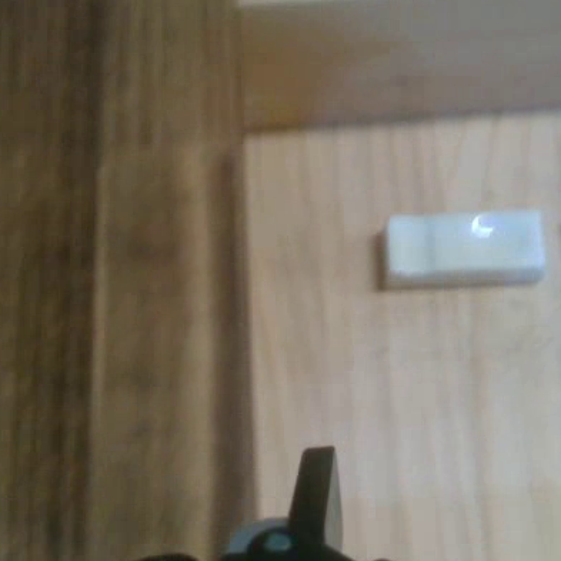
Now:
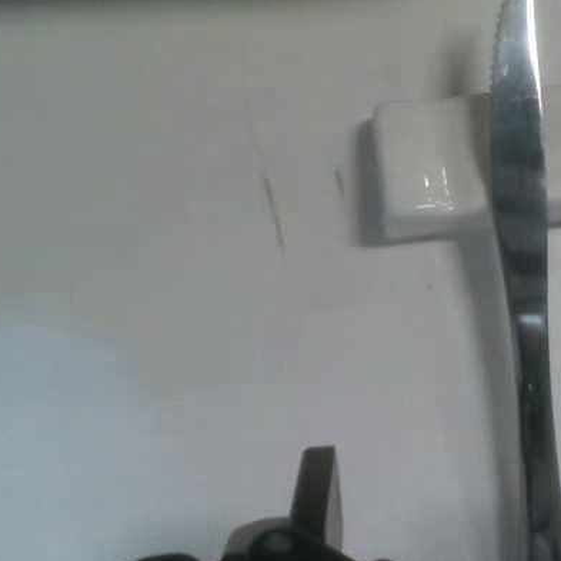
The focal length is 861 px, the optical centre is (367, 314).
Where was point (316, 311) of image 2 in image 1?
out of view
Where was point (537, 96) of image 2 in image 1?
out of view
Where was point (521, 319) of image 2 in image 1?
out of view
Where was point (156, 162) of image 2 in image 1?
out of view
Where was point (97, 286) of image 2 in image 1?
out of view
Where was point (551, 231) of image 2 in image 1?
out of view
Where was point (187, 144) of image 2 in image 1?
out of view
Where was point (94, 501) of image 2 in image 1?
out of view
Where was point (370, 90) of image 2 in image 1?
out of view
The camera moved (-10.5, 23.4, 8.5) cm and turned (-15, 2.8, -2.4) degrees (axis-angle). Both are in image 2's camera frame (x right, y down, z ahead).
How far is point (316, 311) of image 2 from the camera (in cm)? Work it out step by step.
Same point in image 1: out of view, so can't triangulate
Depth ≈ 28.3 cm
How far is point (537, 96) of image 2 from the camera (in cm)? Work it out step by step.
Same point in image 1: out of view, so can't triangulate
Depth ≈ 27.0 cm
